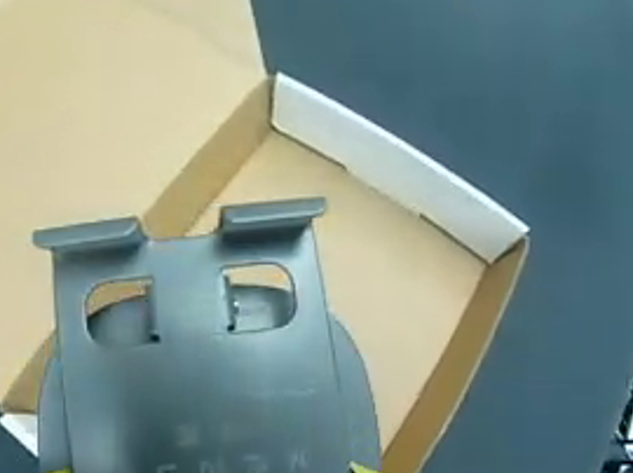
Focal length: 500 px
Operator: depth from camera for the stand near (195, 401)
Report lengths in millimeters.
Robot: about 99 mm
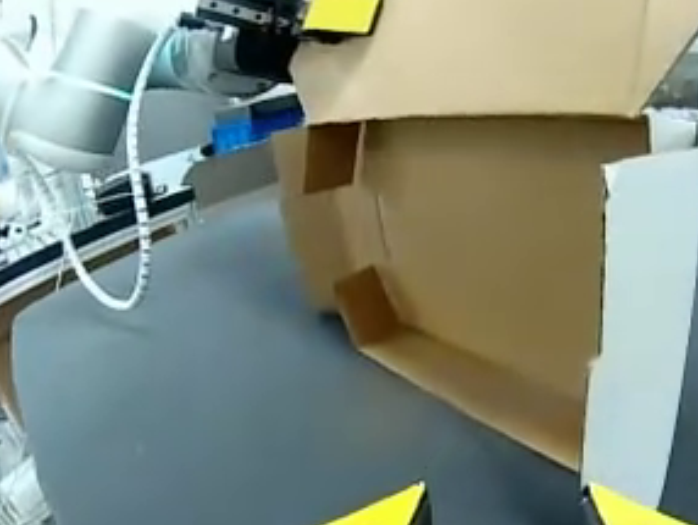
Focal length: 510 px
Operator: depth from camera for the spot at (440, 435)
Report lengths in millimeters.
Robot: about 225 mm
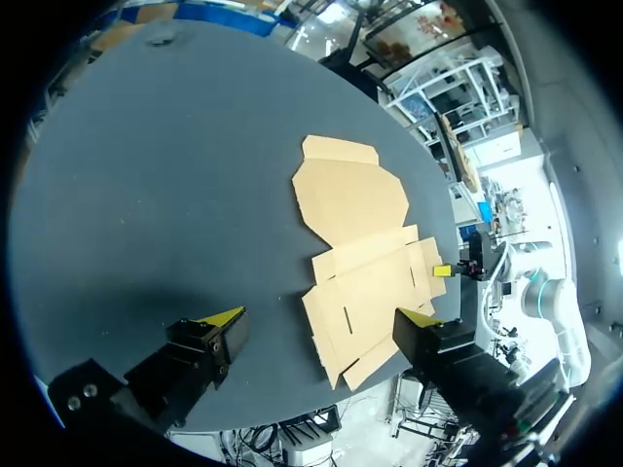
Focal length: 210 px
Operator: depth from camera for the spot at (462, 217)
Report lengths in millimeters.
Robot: about 2983 mm
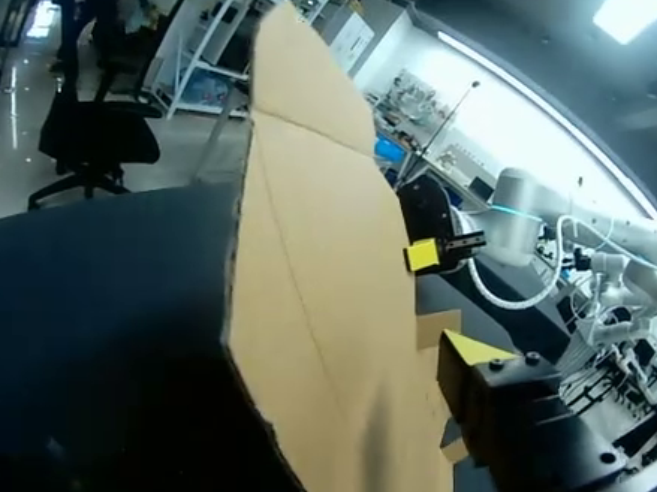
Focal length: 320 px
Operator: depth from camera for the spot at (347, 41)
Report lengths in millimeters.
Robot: about 3392 mm
